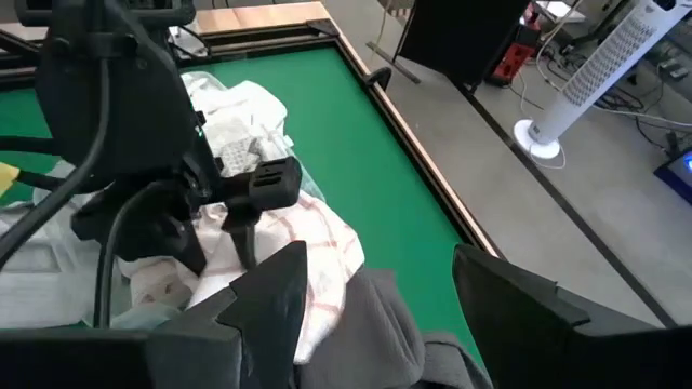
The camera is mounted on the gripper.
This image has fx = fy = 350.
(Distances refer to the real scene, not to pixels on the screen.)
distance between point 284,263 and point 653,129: 10.2 ft
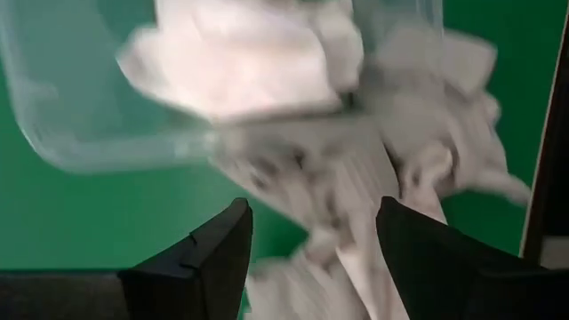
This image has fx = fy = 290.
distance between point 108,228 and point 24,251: 0.3 ft
